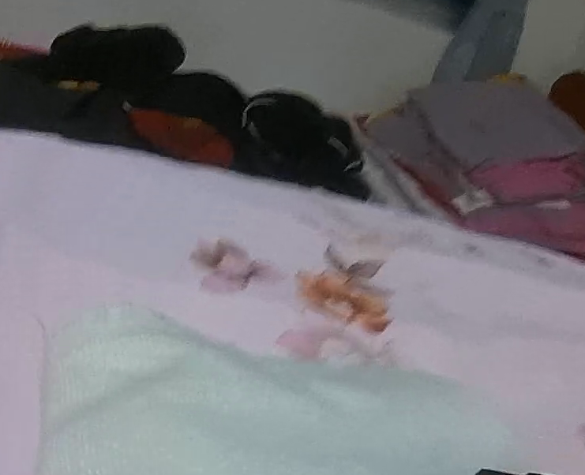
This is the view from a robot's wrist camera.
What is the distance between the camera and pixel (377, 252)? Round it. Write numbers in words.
Seventeen inches.

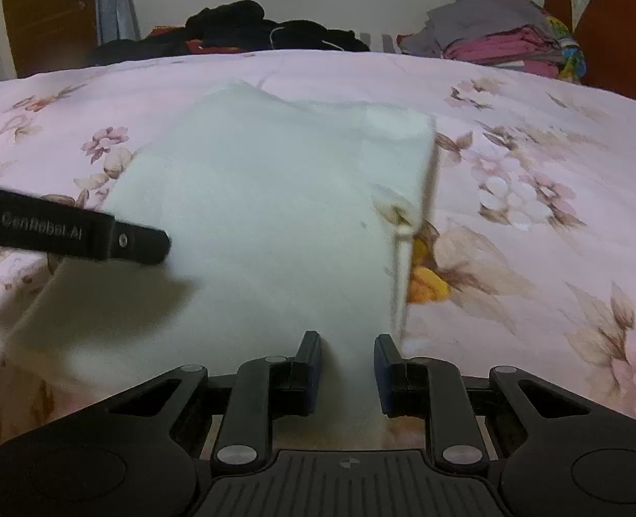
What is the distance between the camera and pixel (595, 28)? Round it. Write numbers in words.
Forty inches.

